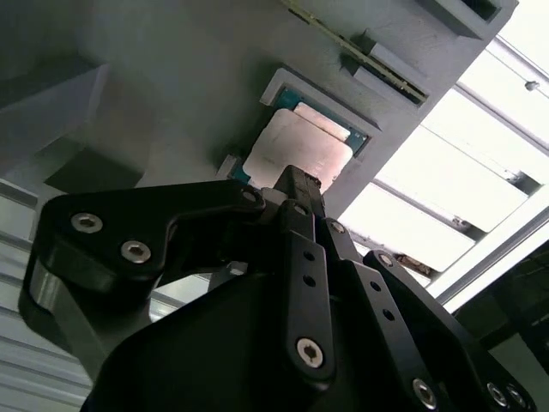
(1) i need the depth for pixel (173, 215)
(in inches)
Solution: roughly 3.5 inches
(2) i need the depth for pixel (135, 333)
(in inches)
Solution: roughly 2.5 inches
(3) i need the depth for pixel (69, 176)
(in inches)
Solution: roughly 6.2 inches
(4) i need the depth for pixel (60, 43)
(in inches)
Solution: roughly 6.0 inches
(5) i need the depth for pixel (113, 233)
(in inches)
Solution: roughly 2.9 inches
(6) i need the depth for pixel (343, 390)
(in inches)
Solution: roughly 2.7 inches
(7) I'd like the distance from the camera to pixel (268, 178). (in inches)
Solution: roughly 6.7 inches
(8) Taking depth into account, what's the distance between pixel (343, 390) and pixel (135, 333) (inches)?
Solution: roughly 1.7 inches
